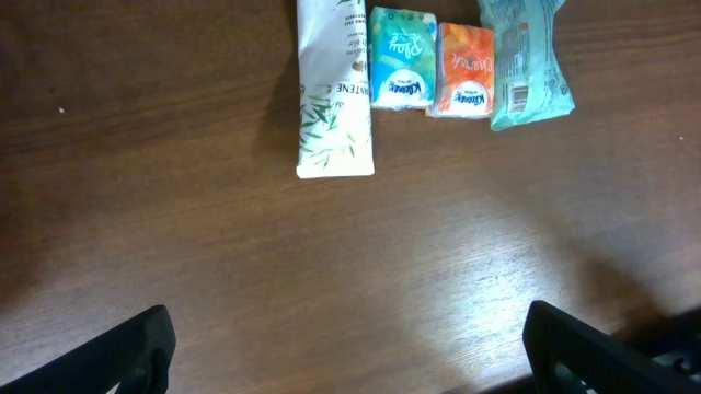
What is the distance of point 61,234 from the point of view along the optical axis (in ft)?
0.88

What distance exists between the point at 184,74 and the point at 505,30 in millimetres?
267

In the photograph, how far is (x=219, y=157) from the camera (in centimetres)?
28.6

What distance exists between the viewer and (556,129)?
1.153ft

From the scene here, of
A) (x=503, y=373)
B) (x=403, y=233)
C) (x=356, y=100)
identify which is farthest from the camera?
(x=503, y=373)

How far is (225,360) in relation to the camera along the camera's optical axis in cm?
30.4

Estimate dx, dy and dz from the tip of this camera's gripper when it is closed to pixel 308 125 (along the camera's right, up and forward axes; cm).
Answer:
(-3.1, 8.8, 17.0)

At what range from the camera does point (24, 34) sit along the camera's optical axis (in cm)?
25.0

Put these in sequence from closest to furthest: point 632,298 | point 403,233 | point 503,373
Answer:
point 403,233 < point 503,373 < point 632,298

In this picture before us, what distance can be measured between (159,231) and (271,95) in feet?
0.46

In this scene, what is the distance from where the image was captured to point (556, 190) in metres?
0.36

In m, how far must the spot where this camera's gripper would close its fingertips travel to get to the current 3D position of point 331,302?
0.23

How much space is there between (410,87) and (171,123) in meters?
0.19

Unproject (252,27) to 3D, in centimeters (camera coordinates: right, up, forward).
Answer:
(-7.9, 13.6, 28.2)

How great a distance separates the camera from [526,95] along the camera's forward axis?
30.7 cm

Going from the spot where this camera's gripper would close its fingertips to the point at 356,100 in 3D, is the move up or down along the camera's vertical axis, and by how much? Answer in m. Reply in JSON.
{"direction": "up", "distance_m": 0.106}

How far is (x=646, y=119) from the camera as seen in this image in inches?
14.73

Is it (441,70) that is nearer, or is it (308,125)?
(308,125)

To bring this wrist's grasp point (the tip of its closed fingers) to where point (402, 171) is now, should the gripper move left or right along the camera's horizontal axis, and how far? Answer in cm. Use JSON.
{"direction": "right", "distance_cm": 4.6}

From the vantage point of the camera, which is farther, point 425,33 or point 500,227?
point 500,227

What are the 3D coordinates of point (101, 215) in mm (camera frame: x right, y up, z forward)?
(-193, -13, 272)

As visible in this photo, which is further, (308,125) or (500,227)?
(500,227)

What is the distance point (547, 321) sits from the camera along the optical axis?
0.279ft

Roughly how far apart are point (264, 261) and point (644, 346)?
43.5cm

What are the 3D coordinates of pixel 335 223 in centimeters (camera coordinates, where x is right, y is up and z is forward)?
(-1.4, -2.3, 31.3)

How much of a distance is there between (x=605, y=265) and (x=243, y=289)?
376 mm

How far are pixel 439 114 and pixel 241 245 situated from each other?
201 millimetres
